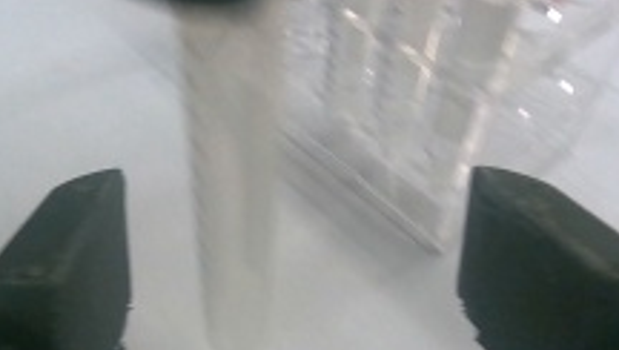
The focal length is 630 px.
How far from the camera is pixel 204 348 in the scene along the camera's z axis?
7.56 inches

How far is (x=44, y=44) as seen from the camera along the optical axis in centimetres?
29.3

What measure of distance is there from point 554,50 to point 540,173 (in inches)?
2.94

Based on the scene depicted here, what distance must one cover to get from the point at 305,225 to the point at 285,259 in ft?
0.06

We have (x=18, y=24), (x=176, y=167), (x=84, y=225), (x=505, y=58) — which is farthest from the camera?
(x=18, y=24)

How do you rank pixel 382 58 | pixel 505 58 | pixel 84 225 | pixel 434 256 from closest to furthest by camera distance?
pixel 84 225 → pixel 505 58 → pixel 382 58 → pixel 434 256

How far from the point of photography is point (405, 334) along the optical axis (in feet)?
0.65

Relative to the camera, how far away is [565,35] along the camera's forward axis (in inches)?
7.47

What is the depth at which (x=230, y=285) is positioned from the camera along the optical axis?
20.7cm

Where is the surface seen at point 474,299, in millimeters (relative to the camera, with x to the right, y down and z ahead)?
(27, 21, 105)

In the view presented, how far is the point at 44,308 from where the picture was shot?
6.6 centimetres

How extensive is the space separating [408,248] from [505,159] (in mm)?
56

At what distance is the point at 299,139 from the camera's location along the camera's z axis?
0.26 metres

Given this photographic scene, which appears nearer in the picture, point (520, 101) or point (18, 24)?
point (520, 101)

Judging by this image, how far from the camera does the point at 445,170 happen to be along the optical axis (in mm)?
209

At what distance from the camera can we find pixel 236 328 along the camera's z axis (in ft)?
0.65

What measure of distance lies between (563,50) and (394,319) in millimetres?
95

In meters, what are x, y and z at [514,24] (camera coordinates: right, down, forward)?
(0.052, -0.038, 0.168)

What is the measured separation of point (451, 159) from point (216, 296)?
0.09 m

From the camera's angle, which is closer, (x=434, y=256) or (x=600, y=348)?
(x=600, y=348)

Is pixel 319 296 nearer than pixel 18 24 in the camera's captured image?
Yes

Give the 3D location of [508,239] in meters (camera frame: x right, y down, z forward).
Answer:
(0.029, 0.010, 0.095)
